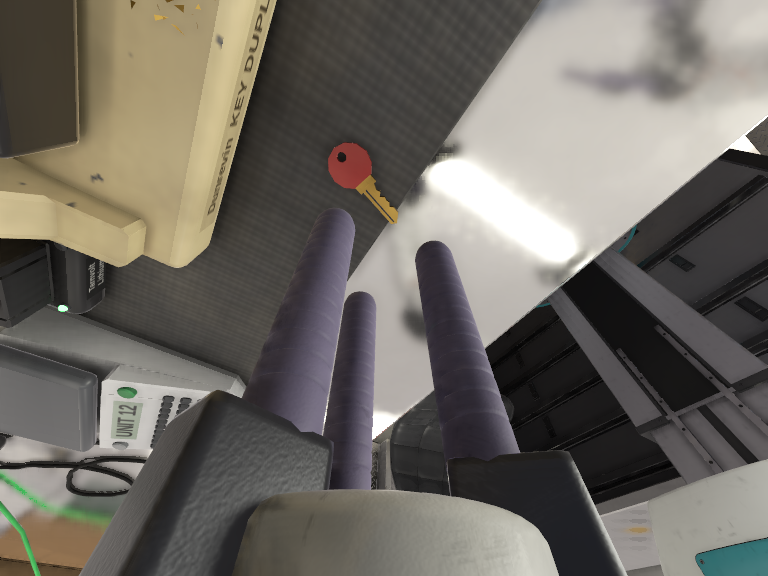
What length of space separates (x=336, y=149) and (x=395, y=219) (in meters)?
0.05

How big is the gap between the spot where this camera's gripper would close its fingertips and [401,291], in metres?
0.08

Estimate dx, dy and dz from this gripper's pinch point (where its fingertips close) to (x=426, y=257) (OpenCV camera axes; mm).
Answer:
(21, 2, -21)

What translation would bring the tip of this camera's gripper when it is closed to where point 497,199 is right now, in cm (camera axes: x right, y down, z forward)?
(7.3, -3.9, 3.5)

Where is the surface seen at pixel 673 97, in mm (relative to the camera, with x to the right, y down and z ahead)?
(144, -95, 143)

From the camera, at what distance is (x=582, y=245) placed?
19.1cm

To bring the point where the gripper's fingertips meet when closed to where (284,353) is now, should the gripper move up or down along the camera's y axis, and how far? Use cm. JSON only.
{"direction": "down", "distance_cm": 2.8}

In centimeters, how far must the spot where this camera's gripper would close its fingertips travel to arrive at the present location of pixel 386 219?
5.1

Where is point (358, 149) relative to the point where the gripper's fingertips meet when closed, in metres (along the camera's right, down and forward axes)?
(-0.010, -0.061, 0.017)

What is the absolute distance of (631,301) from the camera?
0.76 meters

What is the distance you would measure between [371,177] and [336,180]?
2.1cm

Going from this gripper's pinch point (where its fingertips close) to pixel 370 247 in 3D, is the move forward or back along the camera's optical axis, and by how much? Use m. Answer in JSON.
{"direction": "forward", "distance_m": 0.055}

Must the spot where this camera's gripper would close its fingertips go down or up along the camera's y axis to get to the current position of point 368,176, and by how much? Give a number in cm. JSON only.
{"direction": "up", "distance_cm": 4.9}

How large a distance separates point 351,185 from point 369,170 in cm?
1.4

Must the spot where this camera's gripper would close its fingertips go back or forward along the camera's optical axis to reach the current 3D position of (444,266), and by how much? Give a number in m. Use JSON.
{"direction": "back", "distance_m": 0.029}

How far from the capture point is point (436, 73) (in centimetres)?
13.9

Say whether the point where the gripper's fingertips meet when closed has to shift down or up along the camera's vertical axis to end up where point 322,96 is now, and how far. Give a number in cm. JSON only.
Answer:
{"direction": "up", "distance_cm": 8.2}

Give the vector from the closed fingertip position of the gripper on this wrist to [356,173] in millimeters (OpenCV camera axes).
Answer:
(-12, -51, 25)

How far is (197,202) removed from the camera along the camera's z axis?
0.14 meters

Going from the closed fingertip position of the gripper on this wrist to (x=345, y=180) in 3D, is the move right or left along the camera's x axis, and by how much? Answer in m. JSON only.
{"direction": "left", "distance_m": 0.019}
